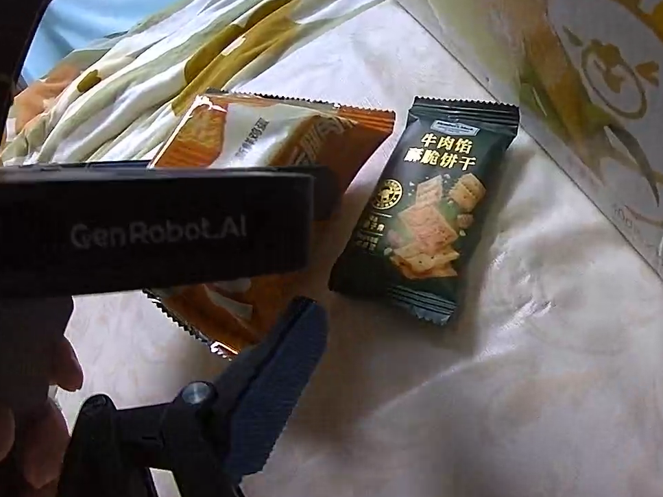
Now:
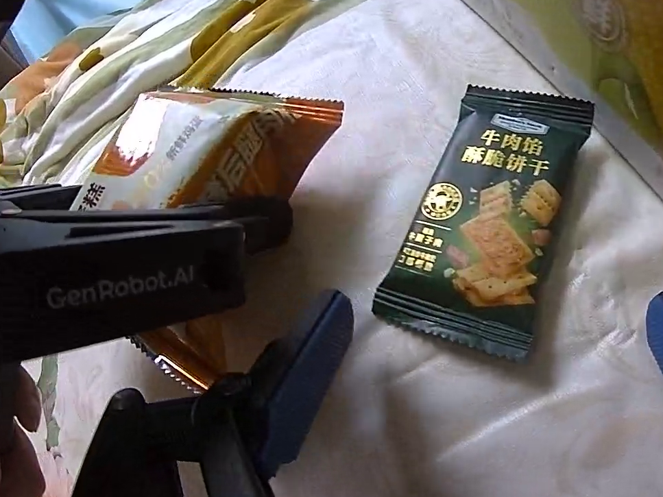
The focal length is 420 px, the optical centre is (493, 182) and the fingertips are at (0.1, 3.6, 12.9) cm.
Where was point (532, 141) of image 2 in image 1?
[463, 142]
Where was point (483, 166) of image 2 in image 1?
[421, 164]
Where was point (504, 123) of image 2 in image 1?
[442, 127]
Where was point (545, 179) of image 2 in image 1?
[471, 172]
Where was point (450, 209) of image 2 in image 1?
[392, 200]
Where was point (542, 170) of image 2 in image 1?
[470, 165]
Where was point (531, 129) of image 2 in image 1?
[463, 131]
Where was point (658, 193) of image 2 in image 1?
[577, 183]
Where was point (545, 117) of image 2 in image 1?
[478, 121]
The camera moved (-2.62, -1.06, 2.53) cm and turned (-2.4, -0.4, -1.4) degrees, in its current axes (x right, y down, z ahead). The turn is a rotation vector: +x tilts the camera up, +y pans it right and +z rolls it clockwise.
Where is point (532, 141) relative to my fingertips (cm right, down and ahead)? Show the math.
Match in image 1: (463, 142)
Lens distortion: small
Without the rotation = (463, 142) rotated by (2.4, 0.4, 1.4) degrees = (467, 124)
Shift in x = 467 - 532 = -65 px
Pixels from centre = 467 - 493 = -26 px
Depth = (focal length * move right - pixels from centre * move ahead) / shift = (420 * (-2.62) - (-26) * 2.53) / (-65) = (-1100.4 - (-65.78)) / (-65) = -1034.62 / (-65) = 15.9 cm
Right of the camera = (x - centre x) * depth / focal length = (532 - 493) * 15.9 / 420 = 1.5 cm
Down from the camera = (y - centre y) * depth / focal length = (141 - 182) * 15.9 / 420 = -1.6 cm
From the fingertips = (right, down, depth) - fingertips = (1.5, -1.6, 15.9) - (0.1, 3.6, 12.9) = (1.4, -5.2, 3.0) cm
Between the fingers? no
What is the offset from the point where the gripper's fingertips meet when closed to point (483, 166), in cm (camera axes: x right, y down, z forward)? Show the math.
Match in image 1: (421, 164)
Lens distortion: small
Without the rotation = (421, 164) rotated by (2.4, 0.4, 1.4) degrees = (424, 145)
Shift in x = 424 - 483 = -59 px
Pixels from centre = 424 - 493 = -69 px
Depth = (focal length * move right - pixels from centre * move ahead) / shift = (420 * (-2.62) - (-69) * 2.53) / (-59) = (-1100.4 - (-174.57)) / (-59) = -925.83 / (-59) = 15.7 cm
Right of the camera = (x - centre x) * depth / focal length = (483 - 493) * 15.7 / 420 = -0.4 cm
Down from the camera = (y - centre y) * depth / focal length = (166 - 182) * 15.7 / 420 = -0.6 cm
From the fingertips = (right, down, depth) - fingertips = (-0.4, -0.6, 15.7) - (0.1, 3.6, 12.9) = (-0.5, -4.2, 2.8) cm
Between the fingers? no
